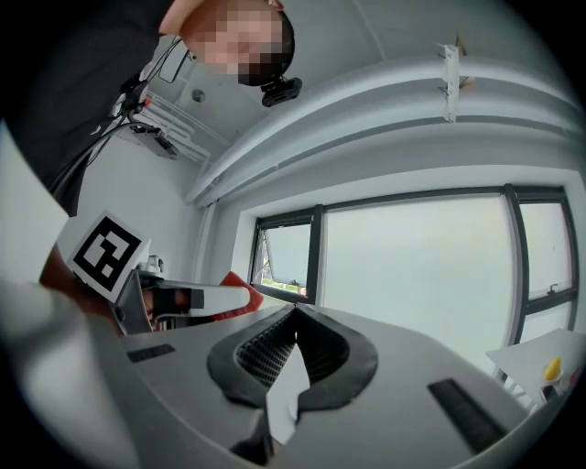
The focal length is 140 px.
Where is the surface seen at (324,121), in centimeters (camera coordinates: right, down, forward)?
(16.2, -65.2, 66.2)

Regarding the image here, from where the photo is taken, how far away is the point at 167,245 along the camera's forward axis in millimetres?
1559

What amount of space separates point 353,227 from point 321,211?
0.316 m

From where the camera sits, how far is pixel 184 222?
1.767 m

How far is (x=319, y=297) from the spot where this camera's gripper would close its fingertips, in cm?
110.3

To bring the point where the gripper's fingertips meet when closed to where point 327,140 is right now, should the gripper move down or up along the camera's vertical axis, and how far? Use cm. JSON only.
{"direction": "up", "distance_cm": 63.2}

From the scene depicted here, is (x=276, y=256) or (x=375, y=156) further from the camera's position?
(x=276, y=256)

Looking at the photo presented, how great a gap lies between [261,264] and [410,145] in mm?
1823

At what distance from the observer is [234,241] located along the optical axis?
1487 mm

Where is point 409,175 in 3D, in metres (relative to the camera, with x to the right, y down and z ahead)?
(0.682, -0.357, 0.664)

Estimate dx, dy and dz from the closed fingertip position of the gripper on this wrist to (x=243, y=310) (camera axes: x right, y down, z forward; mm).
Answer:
(-52, 31, 32)

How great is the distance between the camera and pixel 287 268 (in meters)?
1.615

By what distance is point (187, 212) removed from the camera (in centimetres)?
179.8

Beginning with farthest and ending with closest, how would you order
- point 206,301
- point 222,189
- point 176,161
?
point 176,161 → point 222,189 → point 206,301

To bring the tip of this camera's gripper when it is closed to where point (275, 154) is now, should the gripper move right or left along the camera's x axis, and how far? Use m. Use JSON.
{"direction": "left", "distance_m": 0.144}

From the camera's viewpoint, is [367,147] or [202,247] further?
[202,247]

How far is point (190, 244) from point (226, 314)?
228.3 cm

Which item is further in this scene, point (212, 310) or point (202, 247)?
point (202, 247)

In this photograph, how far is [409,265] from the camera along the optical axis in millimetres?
804

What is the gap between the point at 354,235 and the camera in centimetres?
108.3

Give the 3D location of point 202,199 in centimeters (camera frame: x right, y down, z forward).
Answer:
(-129.8, -49.2, 168.9)

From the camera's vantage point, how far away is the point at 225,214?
1.789 meters

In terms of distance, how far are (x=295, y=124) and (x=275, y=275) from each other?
159.0 cm

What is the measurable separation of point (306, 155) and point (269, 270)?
1.399 m

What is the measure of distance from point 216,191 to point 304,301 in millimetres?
1497

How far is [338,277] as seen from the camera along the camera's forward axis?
3.572 feet

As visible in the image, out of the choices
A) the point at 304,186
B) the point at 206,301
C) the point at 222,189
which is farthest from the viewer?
the point at 222,189
